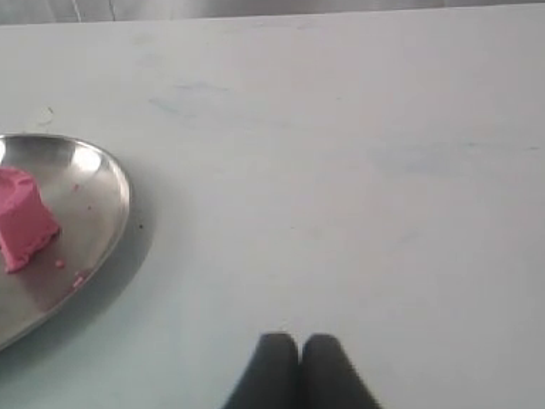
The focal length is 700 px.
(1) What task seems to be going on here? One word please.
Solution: Manipulation
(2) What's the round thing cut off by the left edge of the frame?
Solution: A shiny metal plate
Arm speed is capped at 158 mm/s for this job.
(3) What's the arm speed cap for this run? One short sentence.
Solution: The arm speed is capped at 158 mm/s.
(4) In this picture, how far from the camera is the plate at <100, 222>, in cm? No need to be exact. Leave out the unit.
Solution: 48
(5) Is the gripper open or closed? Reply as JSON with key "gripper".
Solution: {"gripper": "closed"}
